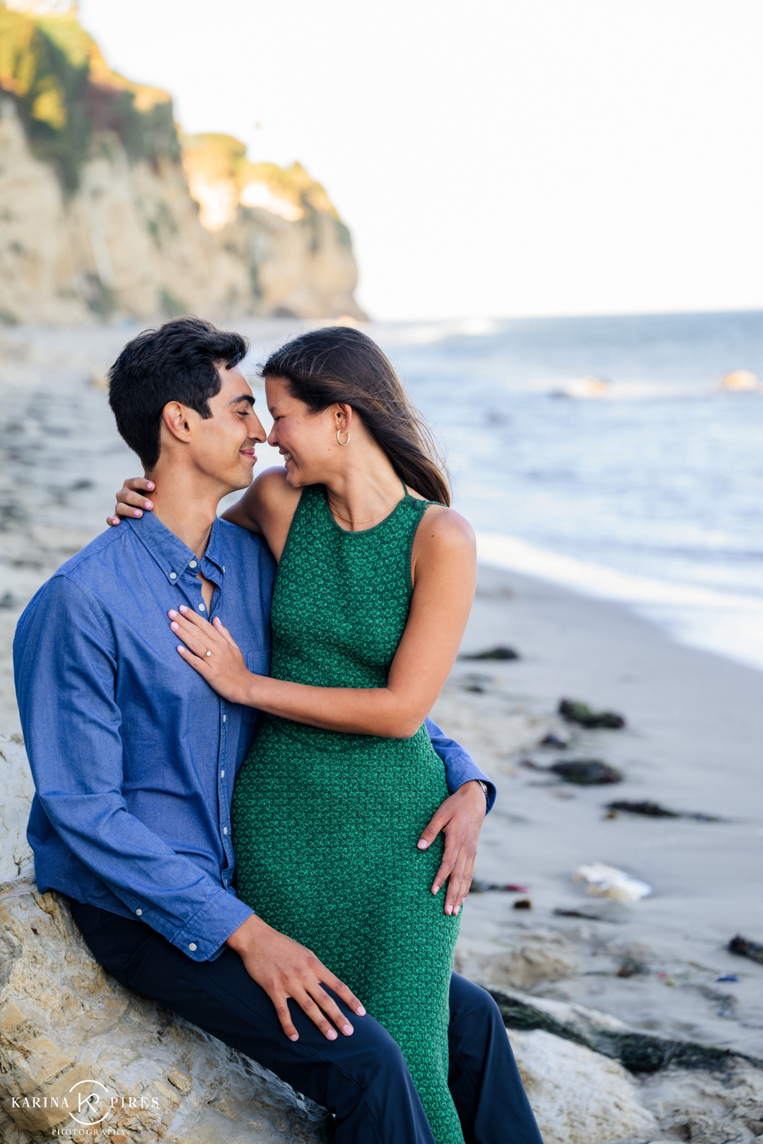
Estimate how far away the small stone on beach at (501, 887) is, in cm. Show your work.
Endpoints: (469, 887), (527, 887)
Actual size ~ 23.8 cm
Size in the image = 527 - 469 = 58 px
Focal length ~ 1010 px
Distance = focal length * actual size / size in the image = 1010 * 23.8 / 58 = 414.4 cm
